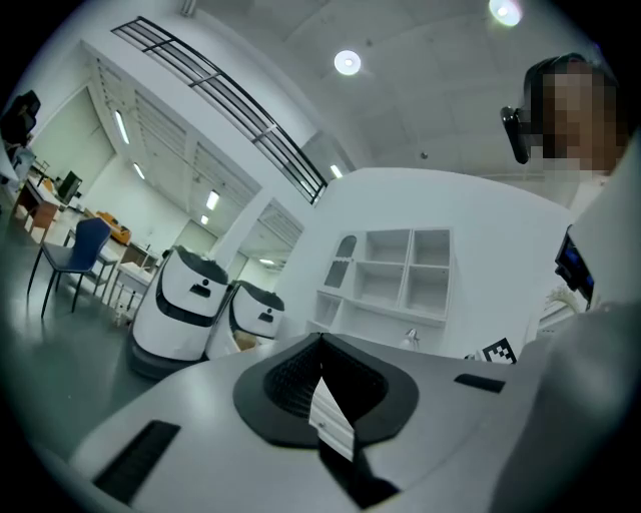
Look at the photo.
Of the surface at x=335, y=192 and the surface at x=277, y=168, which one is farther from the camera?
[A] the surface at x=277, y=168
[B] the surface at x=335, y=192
B
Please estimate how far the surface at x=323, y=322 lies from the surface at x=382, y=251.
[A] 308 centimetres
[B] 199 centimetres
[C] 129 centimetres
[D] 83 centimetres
D
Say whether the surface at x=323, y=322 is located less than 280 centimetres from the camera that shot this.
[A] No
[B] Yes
B
